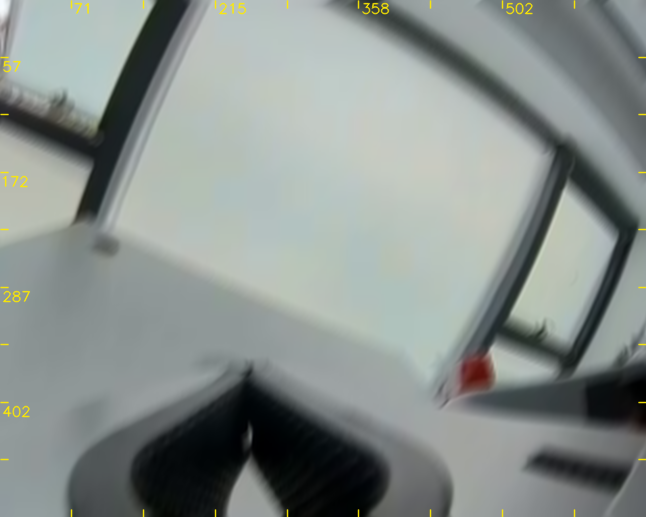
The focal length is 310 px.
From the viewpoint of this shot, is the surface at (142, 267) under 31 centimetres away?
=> no
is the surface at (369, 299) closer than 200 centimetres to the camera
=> yes
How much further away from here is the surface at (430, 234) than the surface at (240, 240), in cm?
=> Something like 17.6 centimetres.
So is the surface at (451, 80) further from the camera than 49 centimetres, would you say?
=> yes
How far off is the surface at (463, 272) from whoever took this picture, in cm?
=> Around 128.8 centimetres.
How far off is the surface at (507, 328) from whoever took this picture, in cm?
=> 136.0 centimetres.
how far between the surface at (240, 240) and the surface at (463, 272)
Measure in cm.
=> Approximately 89.3 centimetres.
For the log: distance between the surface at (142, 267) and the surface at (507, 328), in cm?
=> The distance is about 144.9 centimetres.
